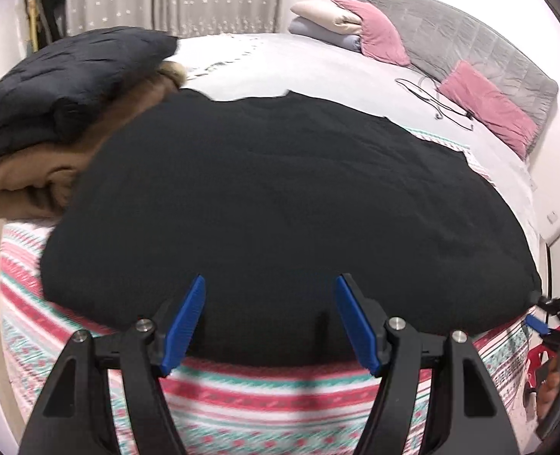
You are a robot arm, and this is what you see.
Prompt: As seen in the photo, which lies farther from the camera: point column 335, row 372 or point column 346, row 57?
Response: Point column 346, row 57

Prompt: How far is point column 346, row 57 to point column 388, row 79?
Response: 25.8 cm

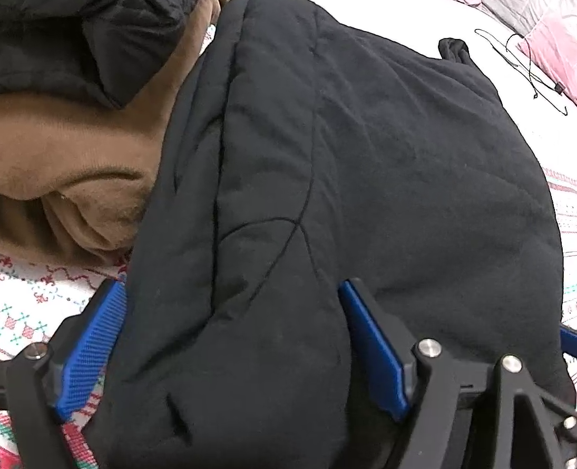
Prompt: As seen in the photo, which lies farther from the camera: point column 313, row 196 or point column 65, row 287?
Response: Point column 65, row 287

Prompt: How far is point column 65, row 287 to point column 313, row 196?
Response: 13.1 cm

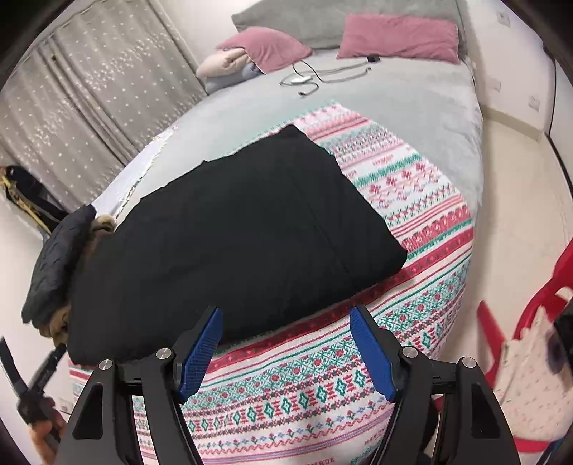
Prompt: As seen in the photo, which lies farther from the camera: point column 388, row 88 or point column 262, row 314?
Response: Point column 388, row 88

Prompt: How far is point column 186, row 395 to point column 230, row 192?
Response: 25.5 cm

